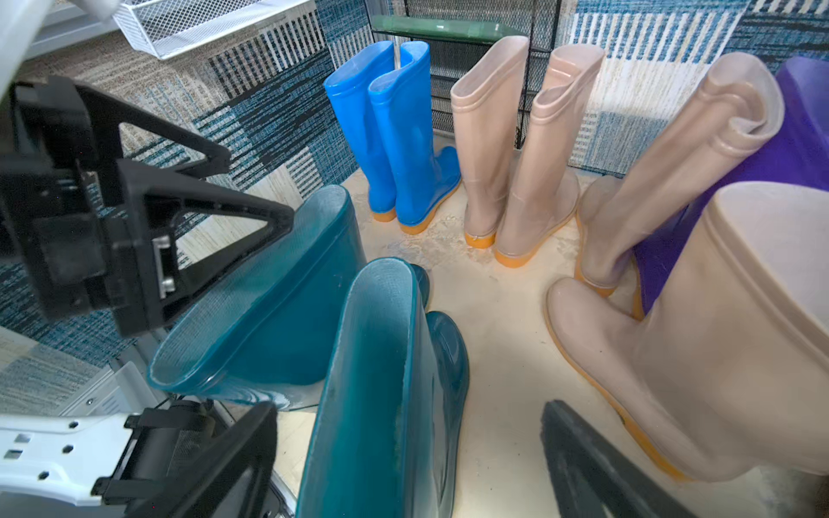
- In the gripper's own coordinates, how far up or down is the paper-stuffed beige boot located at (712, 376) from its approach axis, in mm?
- down: 78 mm
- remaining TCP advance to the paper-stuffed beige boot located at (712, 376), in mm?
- around 91 mm
